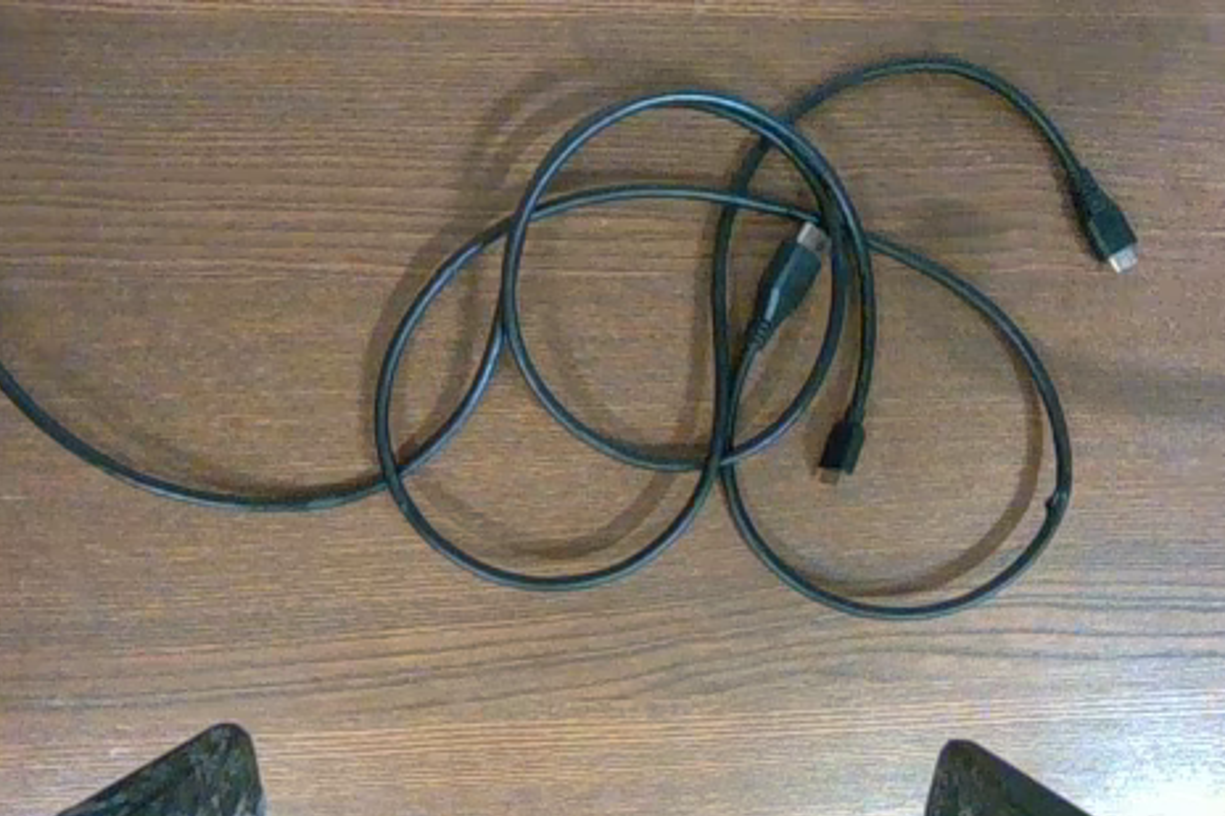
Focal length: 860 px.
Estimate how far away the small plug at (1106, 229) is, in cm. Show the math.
True span ≈ 4.5 cm
Endpoints: (1078, 171), (1126, 268)
Apparent span = √((1126 − 1078)² + (268 − 171)²) = 108 px
Depth = focal length × true span ÷ apparent span = 860 × 4.5 ÷ 108 = 35.8 cm
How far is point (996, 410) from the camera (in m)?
0.359
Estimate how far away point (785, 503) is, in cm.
35.1
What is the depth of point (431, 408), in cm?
34.0
